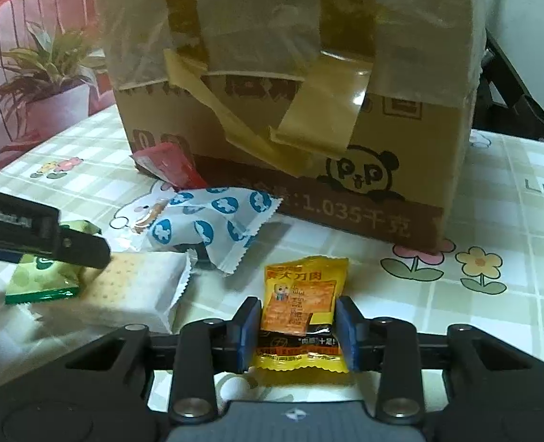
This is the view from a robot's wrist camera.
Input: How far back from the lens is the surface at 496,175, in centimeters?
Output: 27.0 cm
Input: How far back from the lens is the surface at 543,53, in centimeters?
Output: 75.3 cm
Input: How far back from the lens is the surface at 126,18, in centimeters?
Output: 22.6 cm
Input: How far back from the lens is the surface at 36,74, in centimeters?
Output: 54.2 cm
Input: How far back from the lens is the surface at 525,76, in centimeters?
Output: 84.8 cm
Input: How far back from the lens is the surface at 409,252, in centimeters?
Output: 20.8 cm
